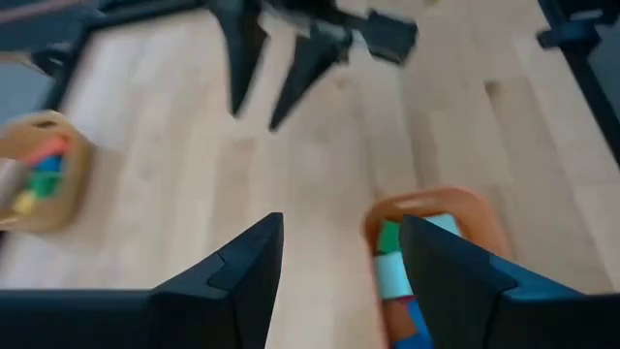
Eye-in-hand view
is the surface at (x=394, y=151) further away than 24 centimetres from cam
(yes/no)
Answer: Yes.
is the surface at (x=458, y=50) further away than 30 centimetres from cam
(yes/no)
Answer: Yes.
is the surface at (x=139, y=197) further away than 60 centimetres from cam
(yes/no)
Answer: No.
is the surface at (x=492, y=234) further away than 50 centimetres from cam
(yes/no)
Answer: No.
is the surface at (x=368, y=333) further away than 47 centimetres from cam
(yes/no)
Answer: No.
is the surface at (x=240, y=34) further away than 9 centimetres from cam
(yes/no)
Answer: Yes.
